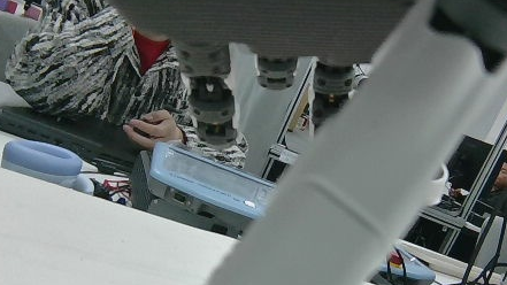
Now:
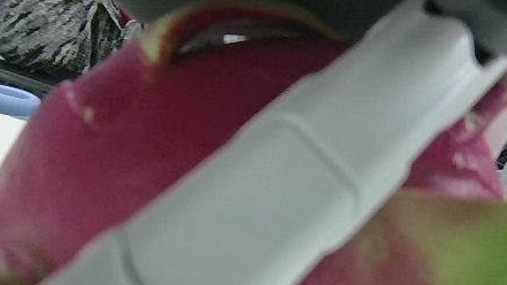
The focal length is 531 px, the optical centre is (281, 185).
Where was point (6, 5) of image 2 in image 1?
[37, 56]
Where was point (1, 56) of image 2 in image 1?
[29, 105]
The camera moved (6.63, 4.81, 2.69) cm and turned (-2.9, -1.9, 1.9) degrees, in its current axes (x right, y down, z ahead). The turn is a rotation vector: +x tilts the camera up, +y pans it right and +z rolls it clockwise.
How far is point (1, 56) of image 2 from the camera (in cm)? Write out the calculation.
Same point in image 1: (29, 105)
Lens distortion: small
Without the rotation = (29, 105) rotated by (2.9, 1.9, -1.9) degrees = (45, 87)
Shift in x = 45 - 1 = 44 px
Pixels from centre = 45 - 281 = -236 px
Depth = (focal length × move right - pixels from centre × move ahead) / shift = (531 × 6.63 - (-236) × 2.69) / 44 = (3520.53 - (-634.84)) / 44 = 4155.37 / 44 = 94.4 cm
